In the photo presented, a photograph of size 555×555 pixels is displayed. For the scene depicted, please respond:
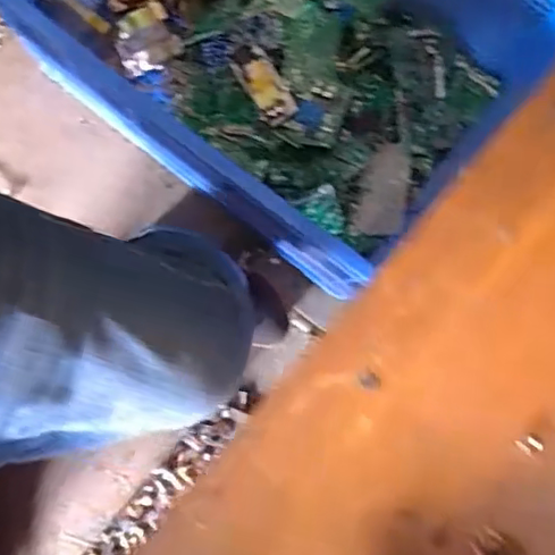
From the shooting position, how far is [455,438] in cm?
32.2

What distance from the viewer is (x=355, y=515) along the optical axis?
322 mm

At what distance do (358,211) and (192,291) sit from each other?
43.2 cm

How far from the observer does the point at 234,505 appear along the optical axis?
12.64 inches

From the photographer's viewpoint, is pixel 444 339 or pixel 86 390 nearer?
pixel 444 339

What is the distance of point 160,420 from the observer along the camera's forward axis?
0.54 m

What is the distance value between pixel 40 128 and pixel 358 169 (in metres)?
0.48

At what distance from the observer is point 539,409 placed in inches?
12.63

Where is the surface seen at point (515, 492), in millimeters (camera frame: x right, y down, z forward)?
(111, 99, 321)

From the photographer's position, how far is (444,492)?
0.32m

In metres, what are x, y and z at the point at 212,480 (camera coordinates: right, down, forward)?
(-0.030, 0.094, 0.322)

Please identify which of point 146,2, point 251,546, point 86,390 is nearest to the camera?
point 251,546

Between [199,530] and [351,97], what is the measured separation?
676mm

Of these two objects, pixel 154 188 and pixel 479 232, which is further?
pixel 154 188

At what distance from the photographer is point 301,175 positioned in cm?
90.4

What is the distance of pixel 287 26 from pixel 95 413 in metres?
0.61

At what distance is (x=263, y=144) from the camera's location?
2.867 ft

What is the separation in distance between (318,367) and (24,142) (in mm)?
819

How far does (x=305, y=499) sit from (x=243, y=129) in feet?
2.02

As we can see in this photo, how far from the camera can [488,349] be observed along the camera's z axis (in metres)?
0.32

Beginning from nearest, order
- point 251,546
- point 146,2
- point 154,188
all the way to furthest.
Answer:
1. point 251,546
2. point 146,2
3. point 154,188

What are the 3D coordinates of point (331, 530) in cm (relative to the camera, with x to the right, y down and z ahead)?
(2.5, 11.6, 32.2)
